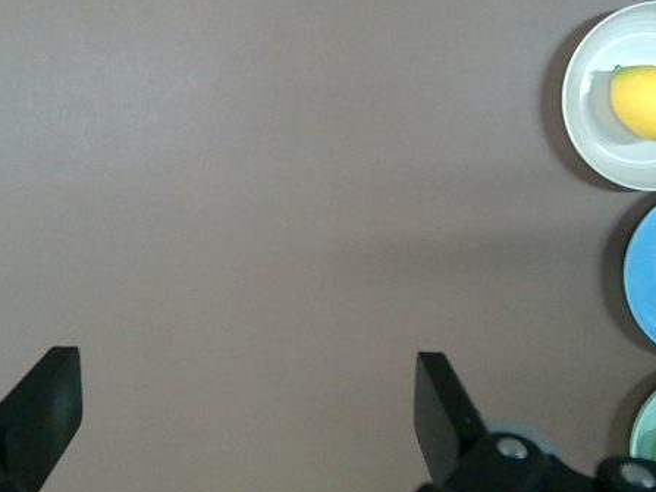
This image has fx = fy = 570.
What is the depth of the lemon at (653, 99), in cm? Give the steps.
Physical size ≈ 7.1 cm
Edges: (653, 66), (653, 140)
Size in pixels = 140 - 66 = 74 px
Depth = focal length · physical size / size in pixels = 570 · 7.1 / 74 = 54.7 cm
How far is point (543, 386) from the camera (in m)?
0.636
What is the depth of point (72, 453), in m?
0.649
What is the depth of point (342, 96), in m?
0.617
